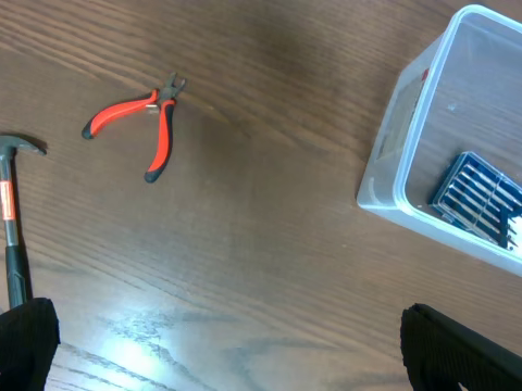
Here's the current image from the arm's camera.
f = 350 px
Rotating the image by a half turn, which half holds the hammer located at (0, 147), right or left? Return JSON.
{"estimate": "right"}
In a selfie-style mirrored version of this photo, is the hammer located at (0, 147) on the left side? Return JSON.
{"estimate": "no"}
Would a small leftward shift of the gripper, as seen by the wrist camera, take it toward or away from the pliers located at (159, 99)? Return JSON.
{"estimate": "toward"}
